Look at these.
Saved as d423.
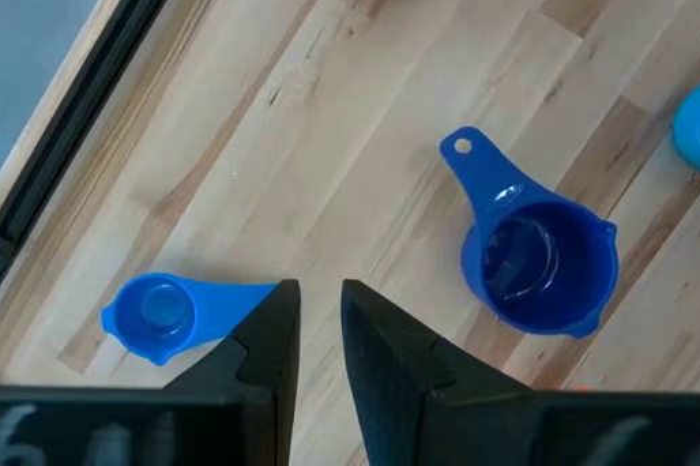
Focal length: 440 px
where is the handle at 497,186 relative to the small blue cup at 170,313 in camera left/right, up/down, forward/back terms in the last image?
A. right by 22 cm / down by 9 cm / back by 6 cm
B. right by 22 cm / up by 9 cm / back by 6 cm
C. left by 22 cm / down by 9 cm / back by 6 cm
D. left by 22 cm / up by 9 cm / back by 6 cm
B
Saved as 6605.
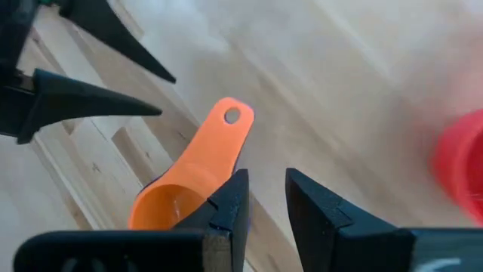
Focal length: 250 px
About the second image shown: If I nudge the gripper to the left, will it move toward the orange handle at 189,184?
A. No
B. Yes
B
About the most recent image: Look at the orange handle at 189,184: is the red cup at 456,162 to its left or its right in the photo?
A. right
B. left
A
